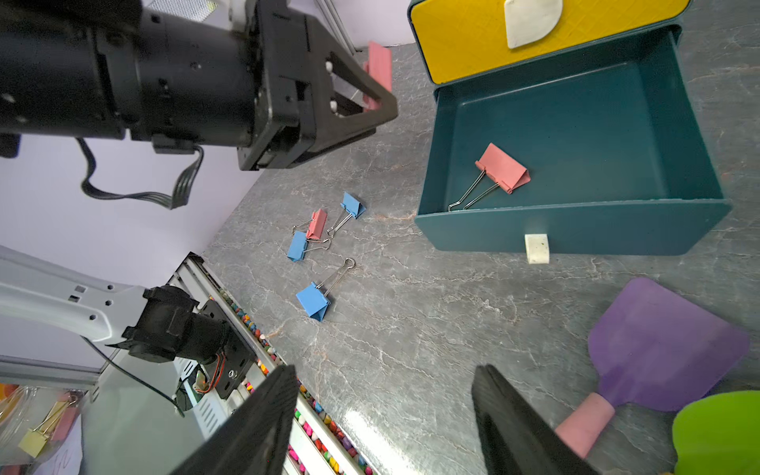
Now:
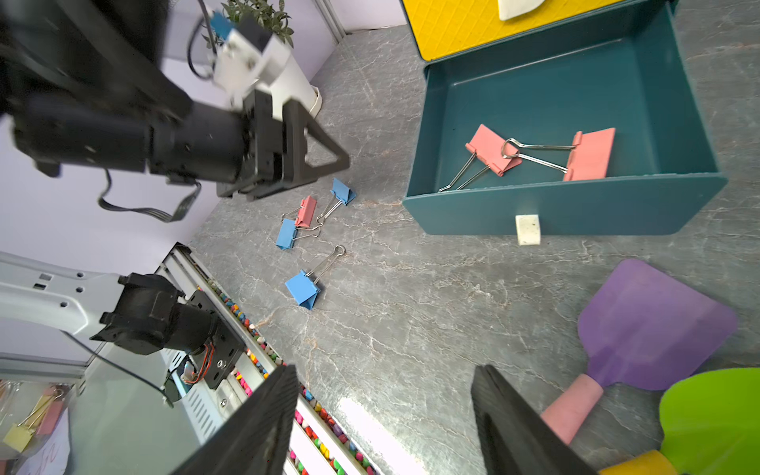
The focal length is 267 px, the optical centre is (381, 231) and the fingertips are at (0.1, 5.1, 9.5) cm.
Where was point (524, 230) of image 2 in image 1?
[533, 250]
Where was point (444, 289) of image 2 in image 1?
[453, 303]
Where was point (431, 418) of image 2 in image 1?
[441, 433]
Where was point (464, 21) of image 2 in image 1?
[473, 48]
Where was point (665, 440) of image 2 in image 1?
[678, 462]
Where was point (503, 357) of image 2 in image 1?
[513, 373]
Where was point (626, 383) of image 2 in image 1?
[637, 403]
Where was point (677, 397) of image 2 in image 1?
[690, 418]
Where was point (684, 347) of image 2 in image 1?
[696, 367]
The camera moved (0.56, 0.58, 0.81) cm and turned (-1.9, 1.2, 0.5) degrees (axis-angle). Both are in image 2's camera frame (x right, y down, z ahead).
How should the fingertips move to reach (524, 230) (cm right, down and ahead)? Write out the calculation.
Same point in image 1: (533, 250)
Lens distortion: small, but non-square pixels can throw off triangulation
Estimated depth ≈ 19.7 cm
Right of the camera = (x − centre x) × depth / focal length = (524 − 381) × 19.7 / 267 = 10.6 cm
Down from the camera = (y − centre y) × depth / focal length = (230 − 231) × 19.7 / 267 = -0.1 cm
From the fingertips = (right, down, depth) − fingertips = (10.6, -0.1, 19.7) − (0.1, 5.1, 9.5) = (10.5, -5.2, 10.2) cm
Between the fingers? no
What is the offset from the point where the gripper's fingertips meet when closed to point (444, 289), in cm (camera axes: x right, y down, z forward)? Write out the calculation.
Same point in image 1: (453, 303)
Lens distortion: small
Corrected for the turn = (453, 303) rotated by (1.9, -1.2, -0.5) degrees = (447, 293)
Shift in y = 293 − 289 = 4 px, too small to triangulate
Estimated depth ≈ 31.1 cm
Right of the camera ≈ 7.4 cm
Down from the camera ≈ 6.3 cm
From the fingertips = (right, down, depth) − fingertips = (7.4, 6.3, 31.1) − (0.1, 5.1, 9.5) = (7.3, 1.2, 21.6) cm
Between the fingers? no
